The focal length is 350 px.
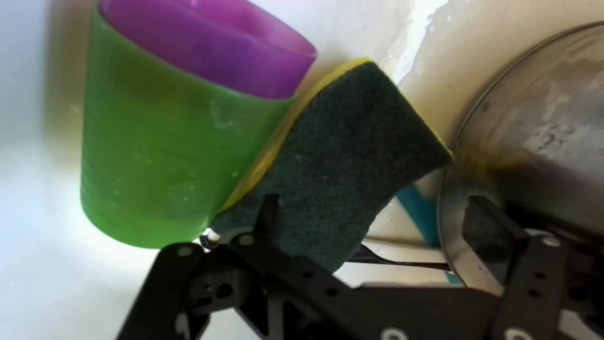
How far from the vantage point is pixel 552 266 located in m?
0.097

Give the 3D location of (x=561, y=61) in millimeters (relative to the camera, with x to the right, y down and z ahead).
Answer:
(116, -49, 157)

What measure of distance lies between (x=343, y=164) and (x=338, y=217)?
0.101 feet

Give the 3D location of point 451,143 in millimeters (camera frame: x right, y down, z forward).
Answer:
(84, -16, 199)

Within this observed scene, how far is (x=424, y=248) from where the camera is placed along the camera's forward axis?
224 millimetres

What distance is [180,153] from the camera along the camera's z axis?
0.399ft

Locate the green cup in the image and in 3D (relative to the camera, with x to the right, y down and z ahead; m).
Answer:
(174, 151), at (-0.045, -0.007, 0.120)

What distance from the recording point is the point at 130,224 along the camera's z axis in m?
0.135

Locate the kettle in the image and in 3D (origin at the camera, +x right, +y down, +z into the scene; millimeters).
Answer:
[538,123], at (105, -21, 155)

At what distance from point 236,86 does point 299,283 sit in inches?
2.60

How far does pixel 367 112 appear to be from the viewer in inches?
5.96

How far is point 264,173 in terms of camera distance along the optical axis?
0.164 meters

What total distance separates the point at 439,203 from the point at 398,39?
0.097 metres

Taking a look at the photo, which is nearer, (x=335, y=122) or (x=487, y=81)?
(x=335, y=122)

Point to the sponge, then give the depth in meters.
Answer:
(339,161), 0.159 meters

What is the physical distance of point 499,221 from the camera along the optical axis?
0.432 ft

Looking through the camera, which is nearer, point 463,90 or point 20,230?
point 20,230

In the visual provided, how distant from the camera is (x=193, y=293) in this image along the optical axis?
9.8 centimetres

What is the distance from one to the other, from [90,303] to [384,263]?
6.42 inches
